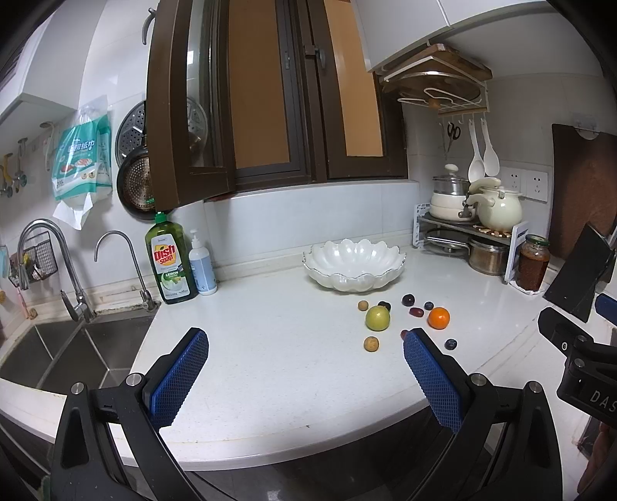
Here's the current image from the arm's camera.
Operator: Can you estimate how wide the green round fruit @ 378,315 actually is? Give it in meters.
Robot: 0.047 m
Operator: Depth-wise, the green round fruit @ 378,315 or the white scalloped bowl: which comes first?
Robot: the green round fruit
Operator: Could you estimate how far the green soap bottle is from the camera? Give it in meters.
Robot: 0.541 m
